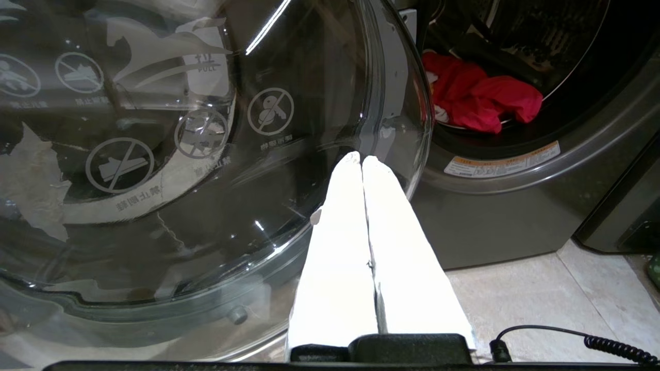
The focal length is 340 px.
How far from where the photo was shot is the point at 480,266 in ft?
2.869

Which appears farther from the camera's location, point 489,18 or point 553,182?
point 489,18

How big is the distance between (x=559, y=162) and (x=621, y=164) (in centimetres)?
14.0

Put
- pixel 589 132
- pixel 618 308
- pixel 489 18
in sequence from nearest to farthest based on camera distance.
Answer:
pixel 589 132 < pixel 618 308 < pixel 489 18

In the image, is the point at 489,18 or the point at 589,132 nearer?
the point at 589,132

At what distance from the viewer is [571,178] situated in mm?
688

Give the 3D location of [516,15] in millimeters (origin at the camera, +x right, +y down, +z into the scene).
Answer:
(536, -494, 946)

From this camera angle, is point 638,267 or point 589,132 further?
point 638,267

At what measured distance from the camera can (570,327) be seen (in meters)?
0.754

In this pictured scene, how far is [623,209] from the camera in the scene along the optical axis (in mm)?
798

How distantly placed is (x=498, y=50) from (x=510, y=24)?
0.079 metres

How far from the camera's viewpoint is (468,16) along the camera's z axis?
976 millimetres

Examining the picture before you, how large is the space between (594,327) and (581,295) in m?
0.085

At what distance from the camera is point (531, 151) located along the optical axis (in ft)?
2.179

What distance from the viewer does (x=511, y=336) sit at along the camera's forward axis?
0.738 metres

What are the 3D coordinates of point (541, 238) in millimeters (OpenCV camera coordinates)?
(527, 121, 825)

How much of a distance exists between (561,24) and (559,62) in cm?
10.7

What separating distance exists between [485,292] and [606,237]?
0.362 meters

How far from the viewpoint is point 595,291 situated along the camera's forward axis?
2.712ft

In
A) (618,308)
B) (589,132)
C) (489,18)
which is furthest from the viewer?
(489,18)

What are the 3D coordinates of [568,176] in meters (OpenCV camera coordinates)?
(0.493, -0.027, 0.681)

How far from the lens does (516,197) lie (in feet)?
2.283
